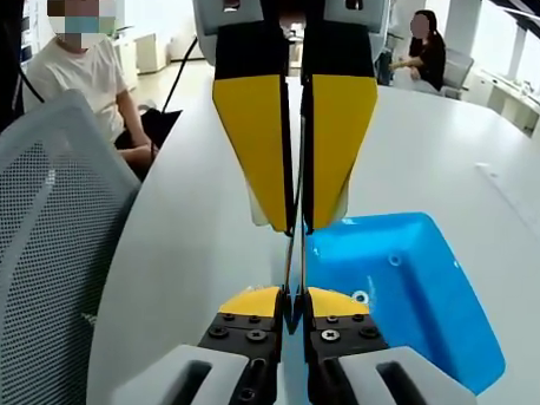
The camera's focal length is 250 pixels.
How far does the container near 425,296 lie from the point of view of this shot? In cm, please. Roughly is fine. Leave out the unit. 18
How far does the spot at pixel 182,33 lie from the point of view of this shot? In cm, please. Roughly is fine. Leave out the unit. 336
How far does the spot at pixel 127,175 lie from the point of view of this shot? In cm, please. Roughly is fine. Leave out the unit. 29
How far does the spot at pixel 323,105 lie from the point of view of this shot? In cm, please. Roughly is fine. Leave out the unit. 7
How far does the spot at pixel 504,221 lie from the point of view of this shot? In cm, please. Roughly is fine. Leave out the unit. 25
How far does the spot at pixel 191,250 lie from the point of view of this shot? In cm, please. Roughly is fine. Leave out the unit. 23
